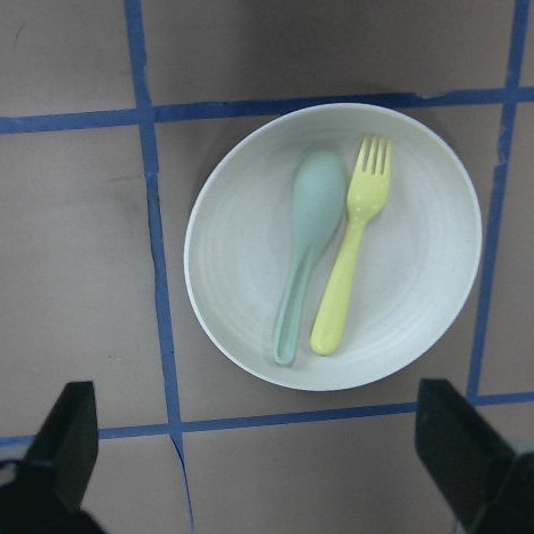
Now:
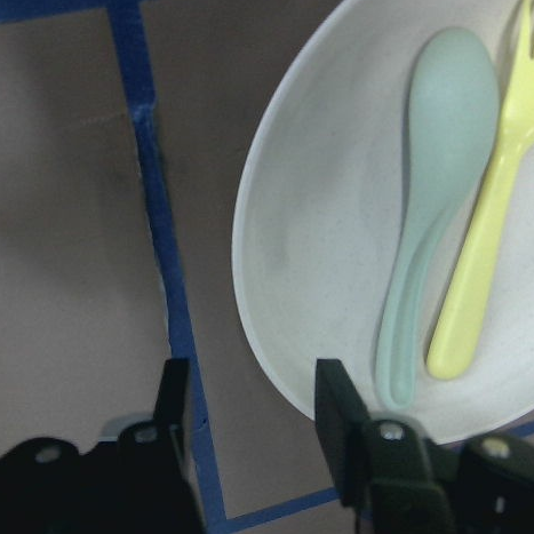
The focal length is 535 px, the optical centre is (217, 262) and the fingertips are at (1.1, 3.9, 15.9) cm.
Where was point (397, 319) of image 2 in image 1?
[286, 309]
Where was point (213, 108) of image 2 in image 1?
[188, 177]
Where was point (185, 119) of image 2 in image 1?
[173, 181]
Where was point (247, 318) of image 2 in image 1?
[193, 291]
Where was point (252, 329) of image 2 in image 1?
[195, 297]
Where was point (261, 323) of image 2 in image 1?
[204, 298]
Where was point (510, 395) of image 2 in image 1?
[363, 370]
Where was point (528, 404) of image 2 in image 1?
[372, 377]
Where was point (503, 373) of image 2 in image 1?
[361, 357]
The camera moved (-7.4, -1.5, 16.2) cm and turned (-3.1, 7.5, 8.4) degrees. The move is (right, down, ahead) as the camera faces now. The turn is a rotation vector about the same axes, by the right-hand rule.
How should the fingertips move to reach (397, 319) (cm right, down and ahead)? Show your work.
Match in image 1: (286, 309)
Lens distortion: small
With the camera's turn undone = (286, 309) rotated by (3.1, -7.5, -8.4) degrees = (220, 274)
Shift in x = 220 − 397 = -177 px
Pixels from centre = 220 − 217 = 3 px
Depth = (focal length × move right − pixels from centre × move ahead) ÷ shift = (535 × (-7.4) − 3 × 16.2) ÷ (-177) = (-3959 − 48.6) ÷ (-177) = -4007.6 ÷ (-177) = 22.6 cm
Right of the camera = (x − centre x) × depth ÷ focal length = (397 − 217) × 22.6 ÷ 535 = 7.6 cm
Down from the camera = (y − centre y) × depth ÷ focal length = (319 − 262) × 22.6 ÷ 535 = 2.4 cm
From the fingertips = (right, down, depth) − fingertips = (7.6, 2.4, 22.6) − (1.1, 3.9, 15.9) = (6.5, -1.5, 6.7) cm
Would the fingertips close on that exact spot? no
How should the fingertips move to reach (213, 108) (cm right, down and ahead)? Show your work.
Match in image 1: (188, 177)
Lens distortion: small
With the camera's turn undone = (188, 177) rotated by (3.1, -7.5, -8.4) degrees = (102, 156)
Shift in x = 102 − 213 = -111 px
Pixels from centre = 102 − 217 = -115 px
Depth = (focal length × move right − pixels from centre × move ahead) ÷ shift = (535 × (-7.4) − (-115) × 16.2) ÷ (-111) = (-3959 − (-1863)) ÷ (-111) = -2096 ÷ (-111) = 18.9 cm
Right of the camera = (x − centre x) × depth ÷ focal length = (213 − 217) × 18.9 ÷ 535 = -0.1 cm
Down from the camera = (y − centre y) × depth ÷ focal length = (108 − 262) × 18.9 ÷ 535 = -5.4 cm
From the fingertips = (right, down, depth) − fingertips = (-0.1, -5.4, 18.9) − (1.1, 3.9, 15.9) = (-1.2, -9.3, 3.0) cm
Would the fingertips close on that exact spot? no
